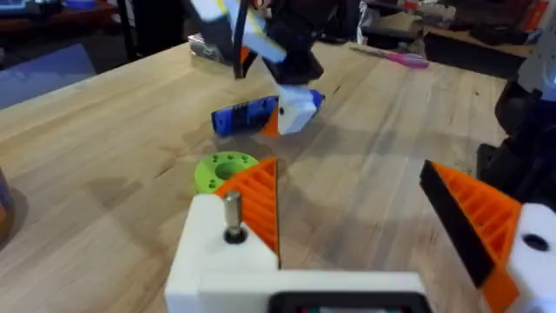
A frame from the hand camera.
Estimate depth: pixel [441, 16]. Give it in cm. Answer: 167.3 centimetres
I wonder if pixel [139, 96] is further away from the camera than pixel [543, 169]. True or false? Answer: true
In this image, is pixel [118, 155] over 70 centimetres away from the camera? True or false? Answer: false
does pixel [470, 26] sit further than 300 centimetres away from the lens
True or false? Answer: false
Pixel [286, 70] — depth in cm? Answer: 38.1 centimetres
What's the camera depth reading for pixel [429, 253] in cm? Answer: 35.8 centimetres
